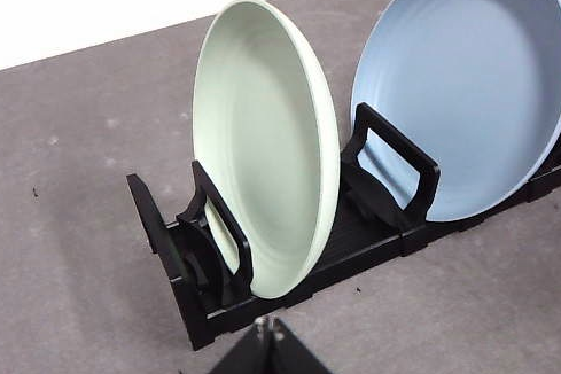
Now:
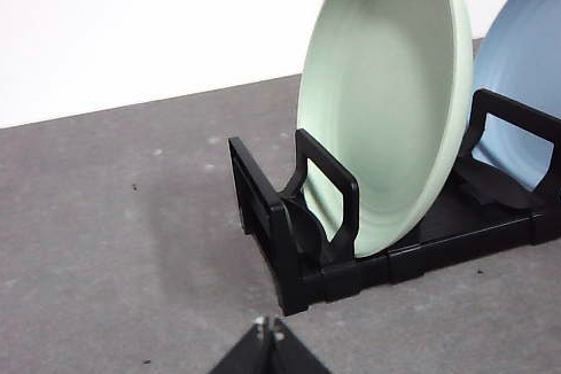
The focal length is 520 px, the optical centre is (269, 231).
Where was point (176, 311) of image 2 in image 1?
[95, 352]
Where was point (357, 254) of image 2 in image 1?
[254, 292]
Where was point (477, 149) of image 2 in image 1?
[362, 151]
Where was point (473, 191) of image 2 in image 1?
[357, 199]
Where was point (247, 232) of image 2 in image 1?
[154, 251]
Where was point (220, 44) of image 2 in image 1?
out of view
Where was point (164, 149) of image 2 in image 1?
[60, 137]
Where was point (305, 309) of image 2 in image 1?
[212, 341]
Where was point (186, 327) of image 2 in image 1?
[106, 370]
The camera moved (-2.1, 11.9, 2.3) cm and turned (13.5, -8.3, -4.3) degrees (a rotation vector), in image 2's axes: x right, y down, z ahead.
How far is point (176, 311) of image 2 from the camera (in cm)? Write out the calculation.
In image 1: (95, 352)
Lens distortion: small
With the camera's turn undone = (95, 352) rotated by (-13.5, 8.3, 4.3) degrees = (151, 472)
Disparity in y = 472 - 311 = 161 px
Pixels from centre = 472 - 231 = 241 px
Depth = (focal length * move down - pixels from centre * move ahead) / disparity = (520 * 11.9 - 241 * 2.3) / 161 = (6188 - 554.3) / 161 = 5633.7 / 161 = 35.0 cm
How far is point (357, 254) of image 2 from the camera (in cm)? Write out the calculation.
In image 1: (254, 292)
Lens distortion: small
With the camera's turn undone = (254, 292) rotated by (-13.5, 8.3, 4.3) degrees = (322, 425)
Disparity in y = 425 - 254 = 171 px
Pixels from centre = 425 - 231 = 194 px
Depth = (focal length * move down - pixels from centre * move ahead) / disparity = (520 * 11.9 - 194 * 2.3) / 171 = (6188 - 446.2) / 171 = 5741.8 / 171 = 33.6 cm
